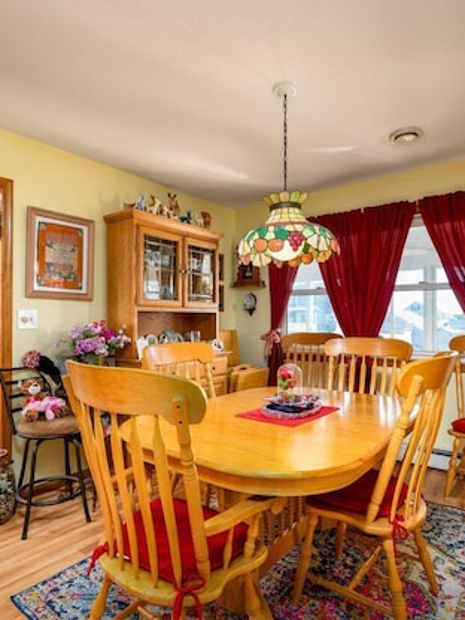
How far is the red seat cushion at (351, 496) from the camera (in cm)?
152.6
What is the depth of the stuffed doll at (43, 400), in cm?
252.9
